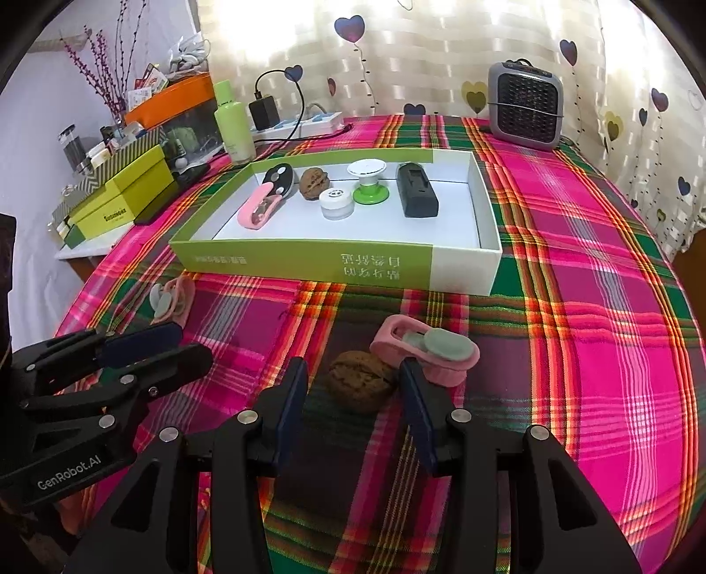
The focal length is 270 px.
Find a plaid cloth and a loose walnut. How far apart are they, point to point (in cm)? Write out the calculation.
Plaid cloth: at (573, 353), depth ≈ 11.0 cm
Loose walnut: at (360, 387), depth ≈ 10.5 cm
Gap in the image plane ≈ 12.0 cm
Depth gap = 11.0 - 10.5 = 0.5 cm
Straight-line distance = sqrt(gap in the image plane^2 + depth gap^2) = sqrt(12.0^2 + 0.5^2) = 12.0 cm
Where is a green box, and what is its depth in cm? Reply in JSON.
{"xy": [308, 261], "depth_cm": 16.2}
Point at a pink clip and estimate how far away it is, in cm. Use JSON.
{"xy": [424, 357], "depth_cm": 11.0}
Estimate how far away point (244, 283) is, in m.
0.189
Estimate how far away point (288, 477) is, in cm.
10.1
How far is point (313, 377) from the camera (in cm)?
13.4
